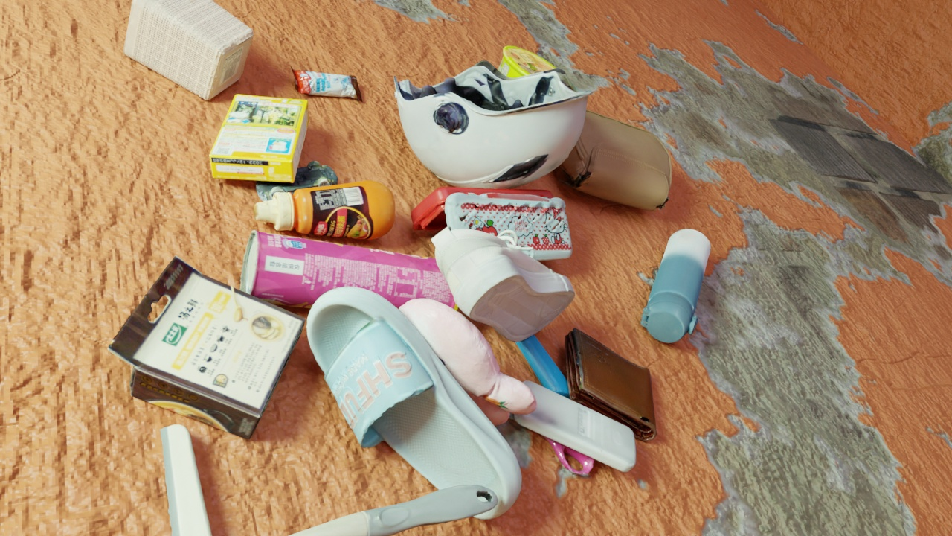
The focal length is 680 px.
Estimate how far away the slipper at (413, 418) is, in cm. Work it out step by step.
Edge pixels: (320, 296), (496, 517)
Real size parallel to the image plane: about 24.4 cm
Apparent size = sqrt((496 - 320)^2 + (517 - 296)^2) = 283 px
Depth = focal length * real size / apparent size = 680 * 24.4 / 283 = 58.6 cm
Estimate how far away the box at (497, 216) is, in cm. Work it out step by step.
Edge pixels: (412, 221), (568, 225)
Real size parallel to the image plane: about 19.2 cm
Apparent size = sqrt((568 - 412)^2 + (225 - 221)^2) = 156 px
Depth = focal length * real size / apparent size = 680 * 19.2 / 156 = 83.7 cm
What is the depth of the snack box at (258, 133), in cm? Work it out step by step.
Edge pixels: (215, 138), (304, 138)
Real size parallel to the image plane: about 10.1 cm
Apparent size = 304 - 215 = 89 px
Depth = focal length * real size / apparent size = 680 * 10.1 / 89 = 77.2 cm
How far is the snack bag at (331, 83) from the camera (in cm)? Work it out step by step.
Edge pixels: (295, 81), (359, 89)
Real size parallel to the image plane: about 8.9 cm
Apparent size = sqrt((359 - 295)^2 + (89 - 81)^2) = 64 px
Depth = focal length * real size / apparent size = 680 * 8.9 / 64 = 94.6 cm
